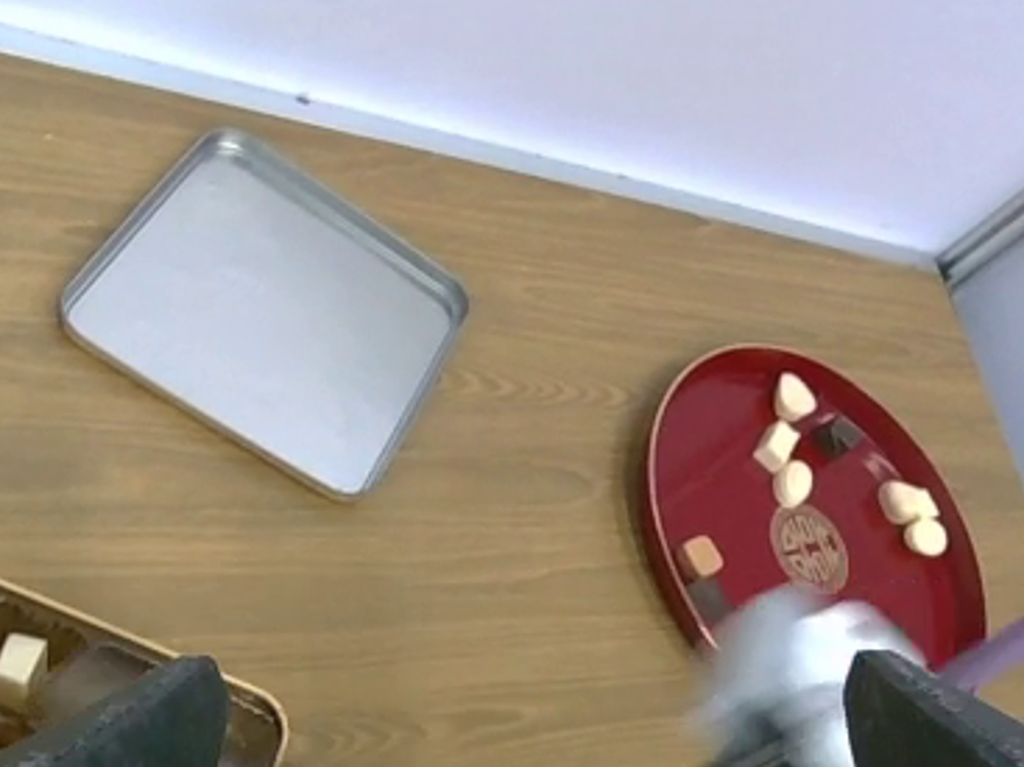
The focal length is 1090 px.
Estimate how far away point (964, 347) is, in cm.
99.6
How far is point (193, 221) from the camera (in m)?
0.620
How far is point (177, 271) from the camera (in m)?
0.600
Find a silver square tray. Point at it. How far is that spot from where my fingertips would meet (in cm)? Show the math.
Where the fingertips would meet: at (529, 676), depth ≈ 14.9 cm
Silver square tray: at (244, 294), depth ≈ 61.6 cm
Ahead = object depth − fingertip depth = 61.6 − 14.9 = 46.7 cm
Right of the fingertips ≈ -16.7 cm
Down from the fingertips ≈ -16.0 cm
Straight-line distance = √(ahead² + right² + down²) = √(46.7² + (-16.7)² + (-16.0)²) = 52.1 cm
